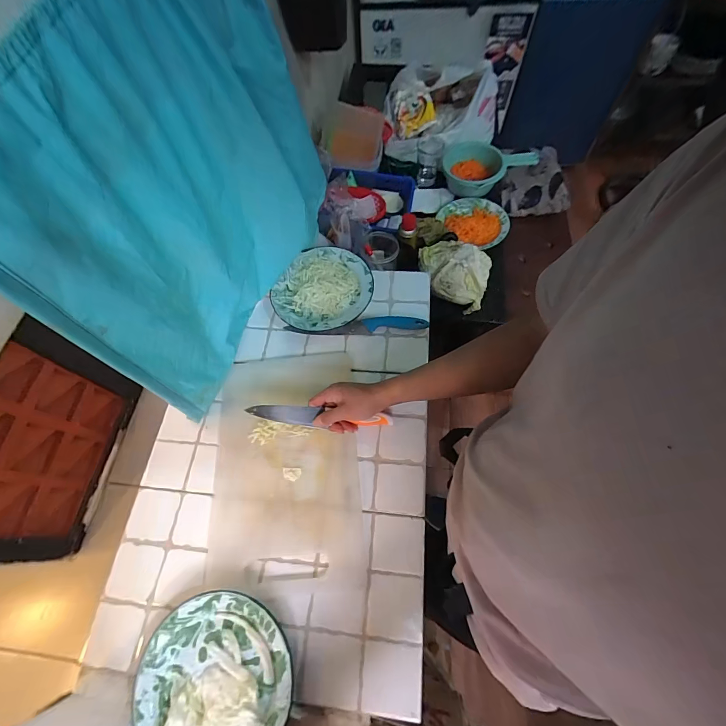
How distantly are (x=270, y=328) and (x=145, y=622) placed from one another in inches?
20.56

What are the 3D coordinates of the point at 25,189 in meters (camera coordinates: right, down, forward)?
(-0.272, -0.140, 0.282)

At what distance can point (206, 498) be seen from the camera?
59.4 cm

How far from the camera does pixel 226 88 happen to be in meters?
0.512

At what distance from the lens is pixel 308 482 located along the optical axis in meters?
0.592

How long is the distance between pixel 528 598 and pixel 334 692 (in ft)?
1.182

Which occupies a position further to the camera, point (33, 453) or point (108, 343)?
point (33, 453)

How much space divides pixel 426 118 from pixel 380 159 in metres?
0.233

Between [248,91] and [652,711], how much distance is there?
0.781 meters

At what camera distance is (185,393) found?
54.6 centimetres

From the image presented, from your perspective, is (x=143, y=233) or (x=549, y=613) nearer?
(x=549, y=613)

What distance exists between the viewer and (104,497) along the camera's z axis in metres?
1.425

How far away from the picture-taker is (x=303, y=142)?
27.72 inches

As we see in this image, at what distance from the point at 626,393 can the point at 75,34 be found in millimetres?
545

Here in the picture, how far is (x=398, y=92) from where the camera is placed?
3.897ft

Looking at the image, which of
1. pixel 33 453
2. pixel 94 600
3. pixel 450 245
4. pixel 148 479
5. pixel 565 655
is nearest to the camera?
pixel 565 655

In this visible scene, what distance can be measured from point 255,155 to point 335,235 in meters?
0.283

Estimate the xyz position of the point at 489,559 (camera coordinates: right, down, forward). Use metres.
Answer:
(0.128, 0.199, 0.355)

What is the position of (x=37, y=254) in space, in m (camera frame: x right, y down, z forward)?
(-0.272, -0.091, 0.292)

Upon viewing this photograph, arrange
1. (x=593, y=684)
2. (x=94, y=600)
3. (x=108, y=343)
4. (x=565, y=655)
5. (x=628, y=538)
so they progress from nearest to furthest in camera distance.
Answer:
(x=628, y=538)
(x=593, y=684)
(x=565, y=655)
(x=108, y=343)
(x=94, y=600)

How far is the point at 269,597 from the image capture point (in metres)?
0.528

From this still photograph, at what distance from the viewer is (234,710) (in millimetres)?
451

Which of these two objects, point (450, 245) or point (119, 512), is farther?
point (119, 512)
